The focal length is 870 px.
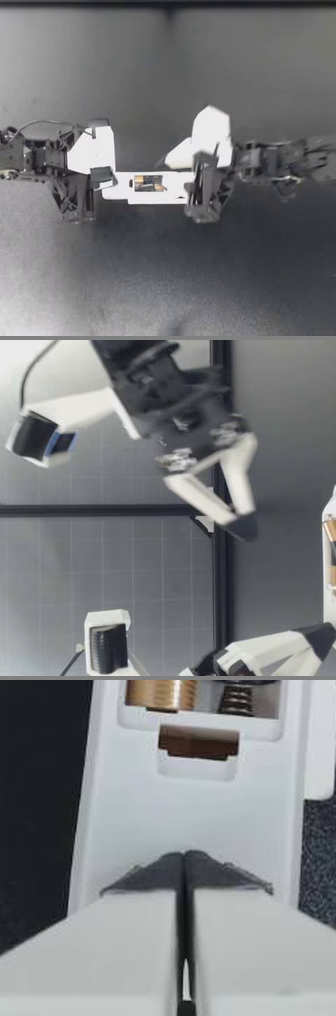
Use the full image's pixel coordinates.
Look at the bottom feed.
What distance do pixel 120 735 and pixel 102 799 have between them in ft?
0.045

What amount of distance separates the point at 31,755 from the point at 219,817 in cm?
5.3

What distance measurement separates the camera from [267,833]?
167mm

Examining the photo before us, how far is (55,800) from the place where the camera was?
19.8 centimetres

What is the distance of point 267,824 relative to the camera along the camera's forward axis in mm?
167

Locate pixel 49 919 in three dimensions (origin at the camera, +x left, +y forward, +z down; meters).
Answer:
(0.027, 0.199, 0.016)

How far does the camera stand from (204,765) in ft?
0.566

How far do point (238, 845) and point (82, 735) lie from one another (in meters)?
0.052

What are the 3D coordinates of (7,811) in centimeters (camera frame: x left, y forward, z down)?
(3.6, 19.9, -0.8)

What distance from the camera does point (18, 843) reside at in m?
0.199

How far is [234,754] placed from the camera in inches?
6.88

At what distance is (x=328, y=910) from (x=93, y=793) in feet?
0.207

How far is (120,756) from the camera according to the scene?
0.562 ft

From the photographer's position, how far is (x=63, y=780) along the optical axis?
0.650 ft
